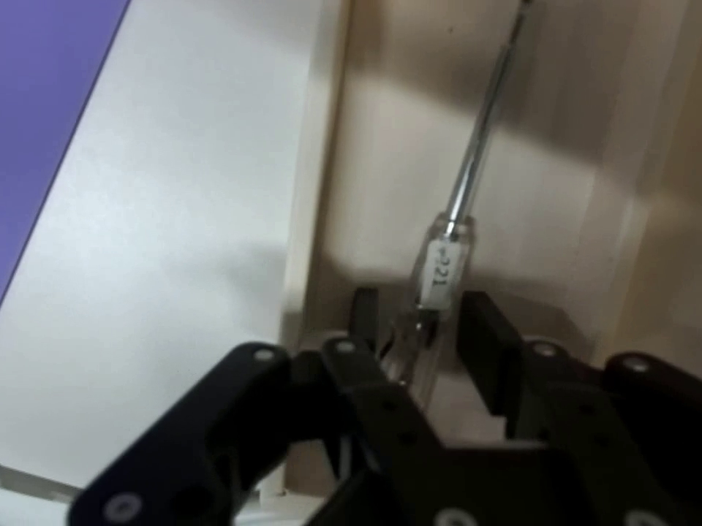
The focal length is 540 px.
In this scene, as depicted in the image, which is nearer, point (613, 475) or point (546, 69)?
point (613, 475)

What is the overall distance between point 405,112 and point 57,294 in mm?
121

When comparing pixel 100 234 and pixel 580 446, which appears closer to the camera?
pixel 580 446

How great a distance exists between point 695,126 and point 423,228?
0.087m

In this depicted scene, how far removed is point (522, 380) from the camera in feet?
0.354

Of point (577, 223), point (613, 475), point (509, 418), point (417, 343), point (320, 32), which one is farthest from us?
point (577, 223)

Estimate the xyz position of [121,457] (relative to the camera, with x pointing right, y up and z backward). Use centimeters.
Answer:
(-3.8, -3.3, -8.8)

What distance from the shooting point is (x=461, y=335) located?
0.138 metres

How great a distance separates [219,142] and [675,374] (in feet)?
0.428

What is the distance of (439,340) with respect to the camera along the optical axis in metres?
0.155

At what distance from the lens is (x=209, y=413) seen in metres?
0.099

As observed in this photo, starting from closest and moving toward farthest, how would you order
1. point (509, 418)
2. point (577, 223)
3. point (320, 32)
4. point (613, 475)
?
point (613, 475) → point (509, 418) → point (320, 32) → point (577, 223)

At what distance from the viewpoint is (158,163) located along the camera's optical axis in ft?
0.517

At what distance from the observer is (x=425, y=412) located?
0.096m

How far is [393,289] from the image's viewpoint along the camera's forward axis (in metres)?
0.172

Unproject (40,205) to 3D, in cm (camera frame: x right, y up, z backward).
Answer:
(-9.4, 1.7, -15.8)

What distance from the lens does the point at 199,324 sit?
171 mm

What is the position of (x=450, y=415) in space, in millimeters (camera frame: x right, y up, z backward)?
(17, -27, -96)

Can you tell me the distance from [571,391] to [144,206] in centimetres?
12.6

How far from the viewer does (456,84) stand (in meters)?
0.157

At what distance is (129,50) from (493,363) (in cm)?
12.9

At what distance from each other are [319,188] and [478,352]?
0.066m

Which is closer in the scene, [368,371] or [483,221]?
[368,371]
